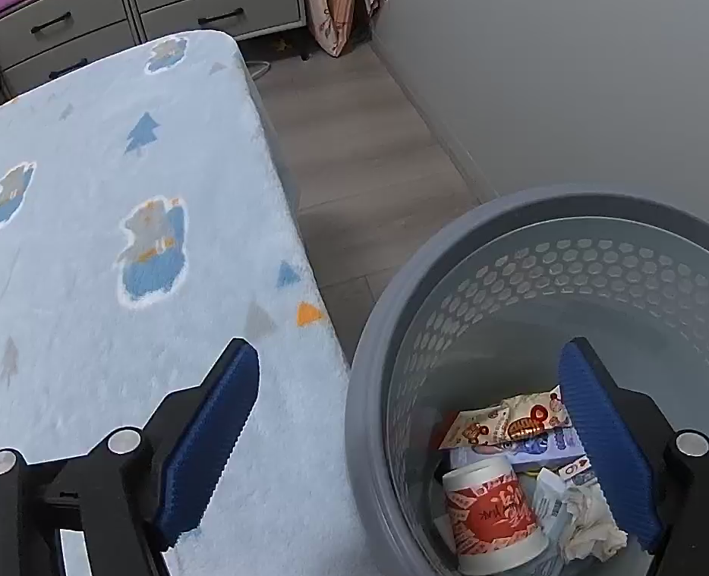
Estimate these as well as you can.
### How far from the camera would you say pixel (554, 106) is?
about 55.6 cm

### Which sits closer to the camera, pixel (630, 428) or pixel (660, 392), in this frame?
pixel (630, 428)

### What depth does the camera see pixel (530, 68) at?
about 57.8 cm

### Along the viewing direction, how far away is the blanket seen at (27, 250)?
about 29.3 cm

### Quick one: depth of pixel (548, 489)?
about 35.2 cm

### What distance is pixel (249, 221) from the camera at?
about 28.7 cm

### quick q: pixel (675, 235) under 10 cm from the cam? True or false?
false

